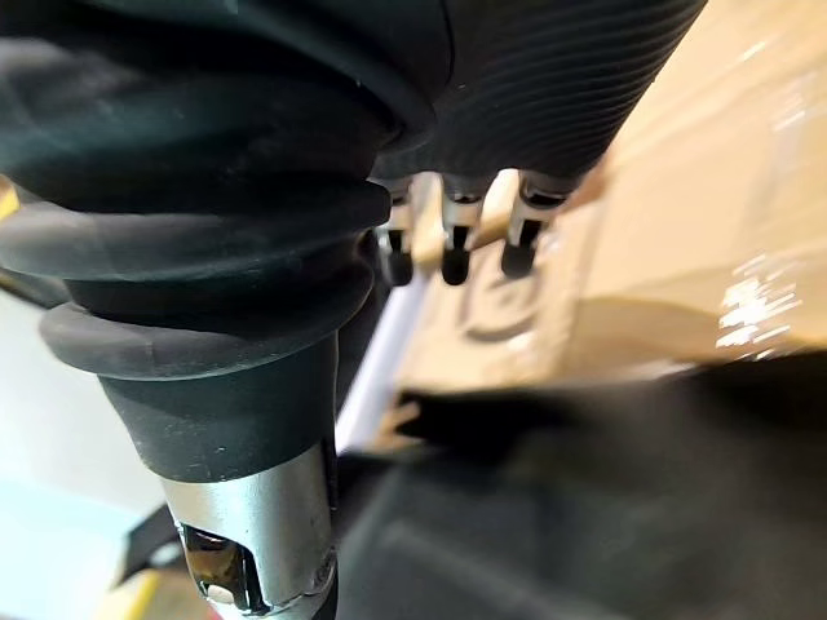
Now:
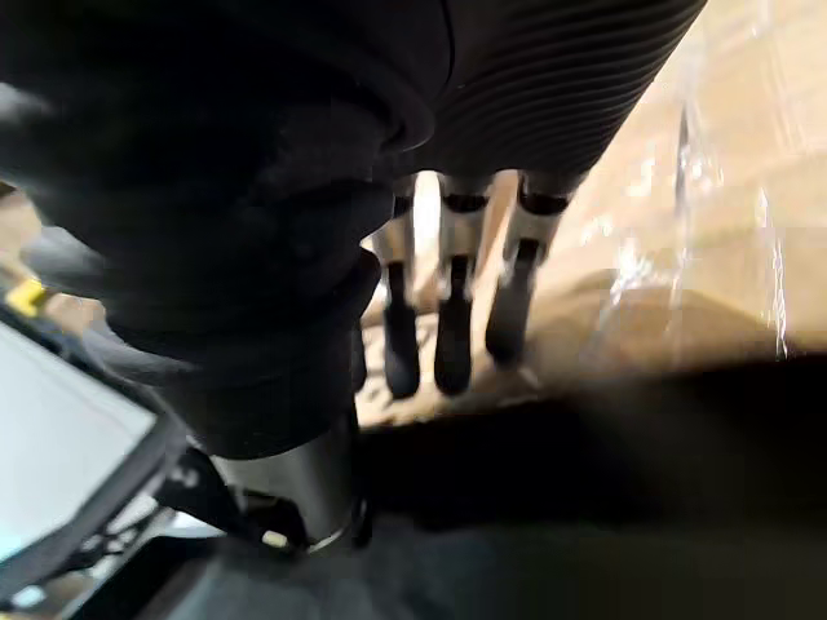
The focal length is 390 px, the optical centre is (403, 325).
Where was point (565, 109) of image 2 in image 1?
on the gripper
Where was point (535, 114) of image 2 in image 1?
on the gripper
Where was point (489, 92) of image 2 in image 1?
on the gripper
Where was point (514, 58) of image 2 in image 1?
on the gripper
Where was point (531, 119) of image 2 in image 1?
on the gripper
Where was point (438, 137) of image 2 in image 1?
on the gripper
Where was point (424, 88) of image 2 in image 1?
on the gripper
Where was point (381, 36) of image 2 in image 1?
on the gripper
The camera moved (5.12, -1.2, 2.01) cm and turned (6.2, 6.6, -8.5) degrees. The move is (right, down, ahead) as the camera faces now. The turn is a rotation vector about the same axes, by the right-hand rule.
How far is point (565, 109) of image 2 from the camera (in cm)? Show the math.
Same point in image 1: it moves with the camera, so can't triangulate
Estimated depth ≈ 7.7 cm
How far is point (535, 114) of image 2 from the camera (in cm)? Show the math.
Same point in image 1: it moves with the camera, so can't triangulate
Estimated depth ≈ 7.9 cm
